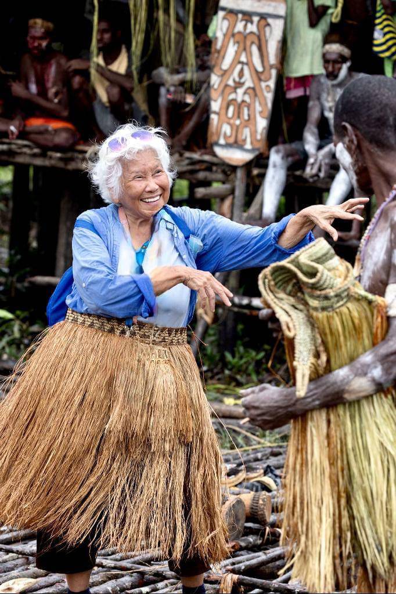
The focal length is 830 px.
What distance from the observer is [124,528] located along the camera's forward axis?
2932 mm

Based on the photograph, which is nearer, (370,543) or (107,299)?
(370,543)

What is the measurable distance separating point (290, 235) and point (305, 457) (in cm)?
93

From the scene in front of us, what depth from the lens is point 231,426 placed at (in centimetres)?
608

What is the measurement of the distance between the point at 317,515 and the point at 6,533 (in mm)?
2067

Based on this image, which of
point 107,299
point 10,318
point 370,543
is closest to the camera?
point 370,543

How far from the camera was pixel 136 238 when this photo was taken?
311 cm

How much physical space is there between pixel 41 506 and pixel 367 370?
131 centimetres

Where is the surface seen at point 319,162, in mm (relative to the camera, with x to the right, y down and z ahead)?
(1066, -1183, 7254)

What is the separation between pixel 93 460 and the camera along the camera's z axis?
297cm

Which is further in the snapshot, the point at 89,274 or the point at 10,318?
the point at 10,318

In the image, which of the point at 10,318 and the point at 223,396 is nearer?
the point at 223,396

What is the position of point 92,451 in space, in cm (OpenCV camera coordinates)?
(-38, 55, 296)

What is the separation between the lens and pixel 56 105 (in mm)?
8359

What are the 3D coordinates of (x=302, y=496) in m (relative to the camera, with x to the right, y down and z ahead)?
(0.31, 0.59, 2.44)

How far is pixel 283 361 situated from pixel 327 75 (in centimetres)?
300

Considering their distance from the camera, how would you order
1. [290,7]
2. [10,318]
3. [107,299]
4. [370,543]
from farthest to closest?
[10,318] > [290,7] > [107,299] > [370,543]

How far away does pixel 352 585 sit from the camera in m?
2.45

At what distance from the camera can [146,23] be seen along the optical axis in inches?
339

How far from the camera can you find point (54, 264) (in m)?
11.0

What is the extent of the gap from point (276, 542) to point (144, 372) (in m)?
1.52

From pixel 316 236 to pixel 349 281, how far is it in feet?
14.2

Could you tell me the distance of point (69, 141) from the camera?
809 centimetres
